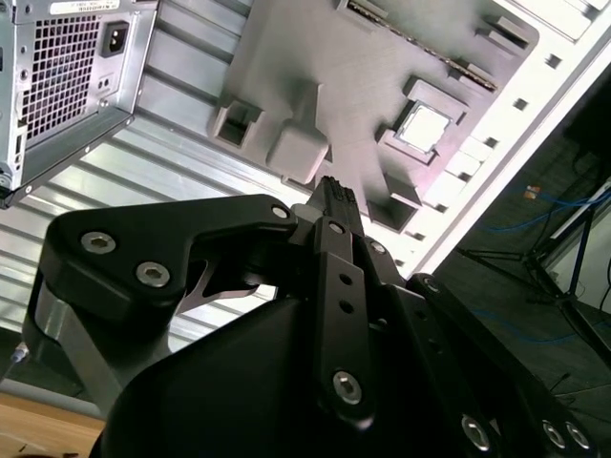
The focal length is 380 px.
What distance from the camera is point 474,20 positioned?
29.5 centimetres

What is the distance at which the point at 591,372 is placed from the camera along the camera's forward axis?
178.5 cm

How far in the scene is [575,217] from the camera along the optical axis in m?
1.078

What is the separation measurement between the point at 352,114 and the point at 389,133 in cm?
3.7

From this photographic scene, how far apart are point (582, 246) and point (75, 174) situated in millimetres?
1321

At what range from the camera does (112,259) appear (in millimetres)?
73

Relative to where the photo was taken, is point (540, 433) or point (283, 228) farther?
point (283, 228)

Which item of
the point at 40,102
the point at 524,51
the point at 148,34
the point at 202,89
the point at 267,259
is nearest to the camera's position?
the point at 267,259

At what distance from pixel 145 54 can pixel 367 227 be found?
26.6 centimetres

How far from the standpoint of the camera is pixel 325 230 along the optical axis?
11.7cm

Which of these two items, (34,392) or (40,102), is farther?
(34,392)

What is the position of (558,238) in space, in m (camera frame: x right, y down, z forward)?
(0.862, 0.038, 1.267)

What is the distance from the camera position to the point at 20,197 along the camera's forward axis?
0.717 ft

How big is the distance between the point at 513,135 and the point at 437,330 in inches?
12.89

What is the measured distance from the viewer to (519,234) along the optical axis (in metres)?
1.393

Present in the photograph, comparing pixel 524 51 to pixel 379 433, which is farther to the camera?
pixel 524 51

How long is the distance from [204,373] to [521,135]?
1.244ft

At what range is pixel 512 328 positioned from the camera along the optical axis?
1641 mm

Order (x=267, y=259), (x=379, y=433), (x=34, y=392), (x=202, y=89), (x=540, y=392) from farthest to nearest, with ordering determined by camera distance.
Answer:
(x=34, y=392) → (x=202, y=89) → (x=267, y=259) → (x=540, y=392) → (x=379, y=433)

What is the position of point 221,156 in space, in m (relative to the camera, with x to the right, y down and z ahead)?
(-0.081, -0.070, 0.372)

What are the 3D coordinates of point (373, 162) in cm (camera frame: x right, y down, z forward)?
(6.6, -6.2, 36.3)

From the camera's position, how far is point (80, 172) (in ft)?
1.271
